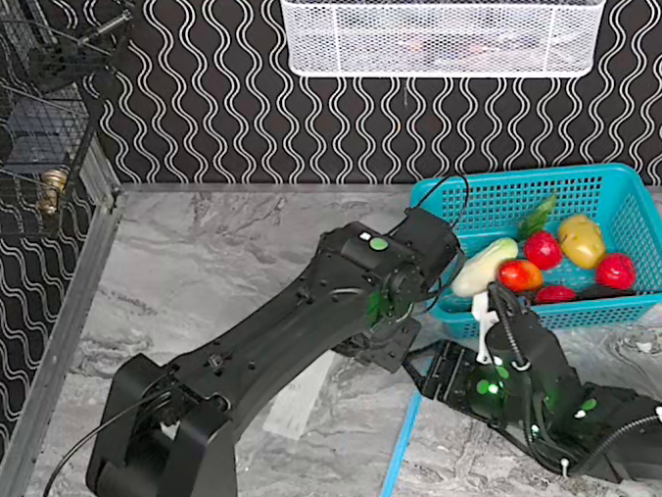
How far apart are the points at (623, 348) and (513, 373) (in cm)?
41.6
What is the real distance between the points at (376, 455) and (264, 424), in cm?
15.3
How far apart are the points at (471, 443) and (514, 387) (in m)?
0.276
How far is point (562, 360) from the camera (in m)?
0.690
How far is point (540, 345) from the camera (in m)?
0.672
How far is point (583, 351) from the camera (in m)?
1.035
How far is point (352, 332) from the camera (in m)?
0.609
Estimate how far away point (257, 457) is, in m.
0.933
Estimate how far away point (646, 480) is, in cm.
62.1
